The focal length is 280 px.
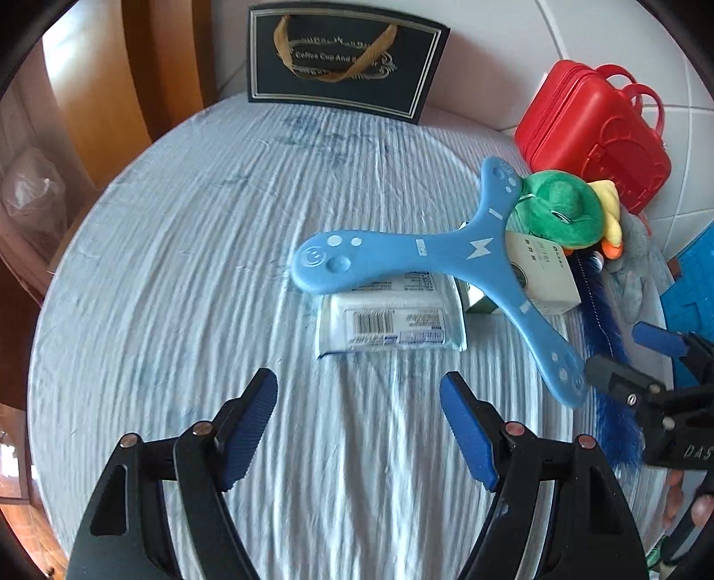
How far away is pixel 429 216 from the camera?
0.835ft

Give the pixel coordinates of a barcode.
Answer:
(388, 321)

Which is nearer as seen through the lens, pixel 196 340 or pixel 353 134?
pixel 196 340

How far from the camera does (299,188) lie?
24.6 cm

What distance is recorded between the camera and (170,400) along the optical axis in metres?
0.151

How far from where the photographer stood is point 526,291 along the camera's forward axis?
19.4cm

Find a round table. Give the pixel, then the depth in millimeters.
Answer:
(178, 268), 193 millimeters

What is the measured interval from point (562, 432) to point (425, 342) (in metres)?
0.169

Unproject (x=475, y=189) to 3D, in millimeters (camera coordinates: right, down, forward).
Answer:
(145, -136, 288)

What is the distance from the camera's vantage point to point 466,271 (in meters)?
0.181

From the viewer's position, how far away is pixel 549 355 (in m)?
0.158

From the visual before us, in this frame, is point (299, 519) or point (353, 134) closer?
point (299, 519)

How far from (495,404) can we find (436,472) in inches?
2.73

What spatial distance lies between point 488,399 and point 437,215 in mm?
179

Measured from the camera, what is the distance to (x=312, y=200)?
0.241 meters

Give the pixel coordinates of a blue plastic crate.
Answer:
(696,277)

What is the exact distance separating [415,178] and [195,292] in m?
0.248

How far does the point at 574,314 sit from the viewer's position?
0.233m

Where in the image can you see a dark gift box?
(343,62)

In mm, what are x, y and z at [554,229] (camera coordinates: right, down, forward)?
(203, -74, 217)

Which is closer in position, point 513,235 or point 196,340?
point 196,340
